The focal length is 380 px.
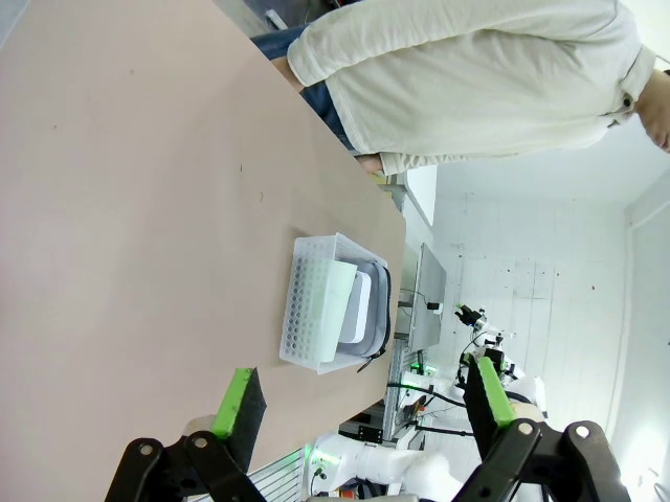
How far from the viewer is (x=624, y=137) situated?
2.246 m

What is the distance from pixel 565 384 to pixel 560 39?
333.5cm

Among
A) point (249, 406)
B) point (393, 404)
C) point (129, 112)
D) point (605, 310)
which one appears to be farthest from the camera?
point (605, 310)

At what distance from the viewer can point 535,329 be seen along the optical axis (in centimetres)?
321.4

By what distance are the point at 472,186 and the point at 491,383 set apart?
401.8cm

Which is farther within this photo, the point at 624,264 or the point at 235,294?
the point at 624,264

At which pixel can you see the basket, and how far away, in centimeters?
[303, 303], 57.3 centimeters

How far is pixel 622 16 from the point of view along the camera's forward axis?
40.9 cm

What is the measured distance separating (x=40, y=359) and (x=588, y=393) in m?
3.773

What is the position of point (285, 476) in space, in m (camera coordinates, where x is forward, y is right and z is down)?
(0.899, -0.153, 0.547)

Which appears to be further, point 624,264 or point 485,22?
point 624,264

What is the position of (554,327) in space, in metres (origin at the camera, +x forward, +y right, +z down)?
(3.141, 1.979, 0.532)

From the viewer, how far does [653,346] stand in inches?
92.73

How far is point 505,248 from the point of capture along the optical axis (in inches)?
139.93

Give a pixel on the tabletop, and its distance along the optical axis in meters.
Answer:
(126,209), 0.304 meters

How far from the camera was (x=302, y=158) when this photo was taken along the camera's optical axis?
1.931ft

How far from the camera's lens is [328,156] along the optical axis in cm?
67.4

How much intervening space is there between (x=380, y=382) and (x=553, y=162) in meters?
2.851

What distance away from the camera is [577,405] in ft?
9.411
